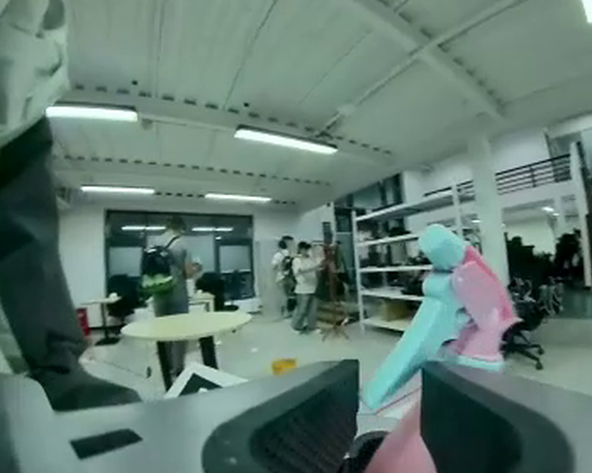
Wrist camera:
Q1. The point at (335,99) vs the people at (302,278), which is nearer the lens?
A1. The point at (335,99).

